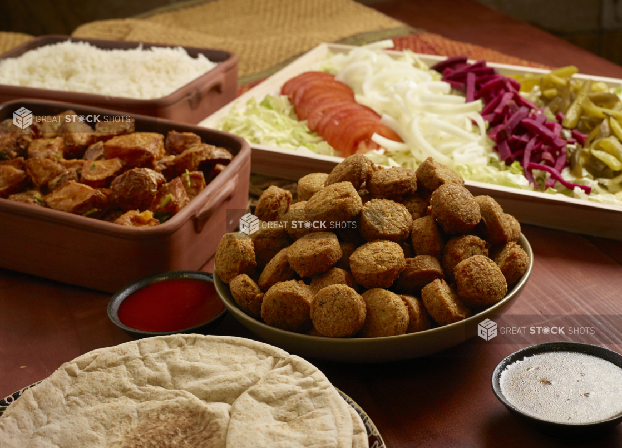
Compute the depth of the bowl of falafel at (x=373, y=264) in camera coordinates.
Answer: Around 64 centimetres.
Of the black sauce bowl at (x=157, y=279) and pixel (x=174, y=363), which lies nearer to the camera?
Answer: Looks like pixel (x=174, y=363).
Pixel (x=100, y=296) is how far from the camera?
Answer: It's 77 centimetres away.
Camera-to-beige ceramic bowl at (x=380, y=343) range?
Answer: 62 centimetres, roughly.
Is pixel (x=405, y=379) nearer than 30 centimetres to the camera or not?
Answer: nope
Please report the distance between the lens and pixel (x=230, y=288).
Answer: 67 centimetres or so.
